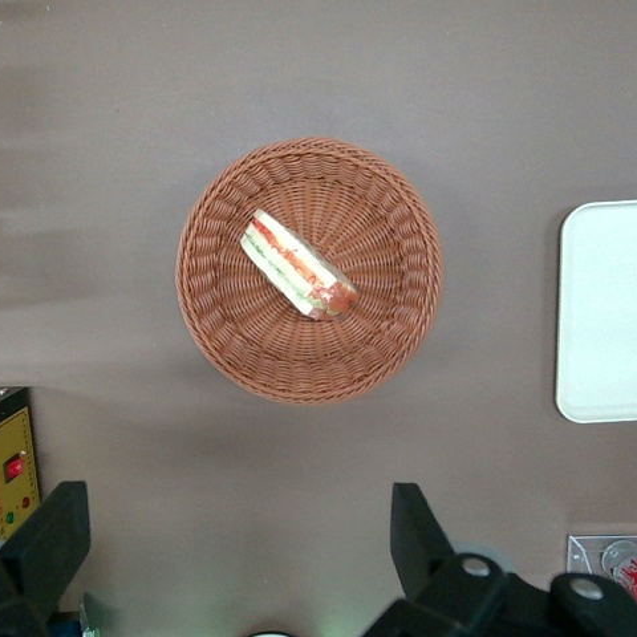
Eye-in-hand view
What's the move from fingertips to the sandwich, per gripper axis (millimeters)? To bring the fingertips to the sandwich, the gripper must move 31 millimetres right, 53 millimetres up and 367 millimetres forward.
